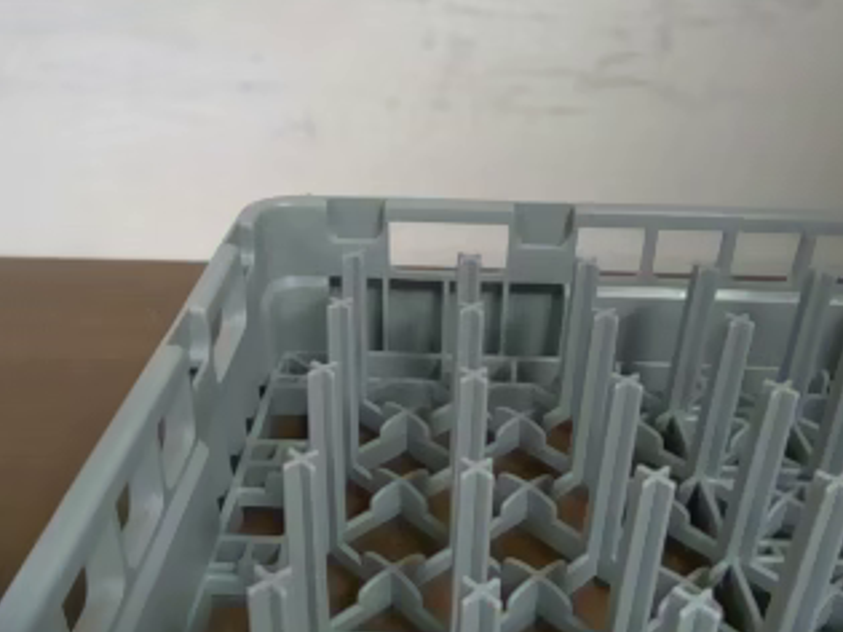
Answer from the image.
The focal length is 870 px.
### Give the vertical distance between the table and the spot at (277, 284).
about 6.3 centimetres

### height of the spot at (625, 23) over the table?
about 16.7 centimetres

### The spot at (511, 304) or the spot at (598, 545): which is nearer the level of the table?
the spot at (598, 545)

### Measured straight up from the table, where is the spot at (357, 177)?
about 6.3 centimetres

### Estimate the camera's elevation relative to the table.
about 25.6 centimetres

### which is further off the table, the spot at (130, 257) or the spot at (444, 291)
the spot at (444, 291)

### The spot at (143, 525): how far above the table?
about 6.9 centimetres

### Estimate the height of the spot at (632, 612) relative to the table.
about 4.0 centimetres

